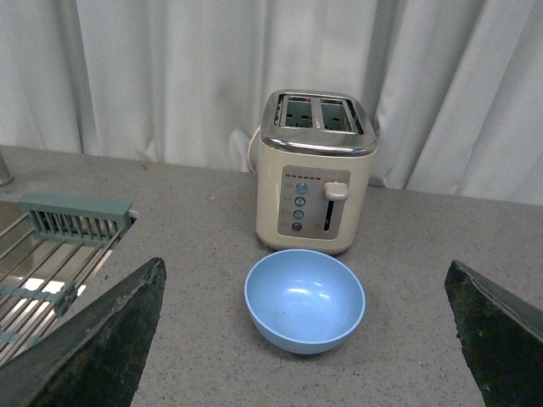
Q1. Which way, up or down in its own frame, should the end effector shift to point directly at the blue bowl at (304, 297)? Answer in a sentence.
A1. In gripper coordinates, the vertical direction toward the blue bowl at (304, 297) is down.

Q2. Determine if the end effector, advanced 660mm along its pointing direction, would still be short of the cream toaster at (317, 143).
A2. No

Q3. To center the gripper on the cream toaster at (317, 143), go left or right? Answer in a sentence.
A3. Aligning the TCP with the cream toaster at (317, 143) requires a shift to the right.

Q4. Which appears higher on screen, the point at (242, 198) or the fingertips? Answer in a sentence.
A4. In the 2D image, the point at (242, 198) appears higher than the fingertips.

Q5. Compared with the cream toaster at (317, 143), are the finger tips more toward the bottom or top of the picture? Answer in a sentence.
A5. The finger tips are closer to the bottom edge than the cream toaster at (317, 143).

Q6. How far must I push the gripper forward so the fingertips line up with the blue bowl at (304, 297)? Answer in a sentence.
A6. Measured along the approach axis, the fingertips are short of the blue bowl at (304, 297) by 239mm.

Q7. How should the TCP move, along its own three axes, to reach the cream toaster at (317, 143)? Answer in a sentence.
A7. In gripper coordinates, the offset from the fingertips to the cream toaster at (317, 143) is 46mm to the right, 69mm down and 311mm forward.

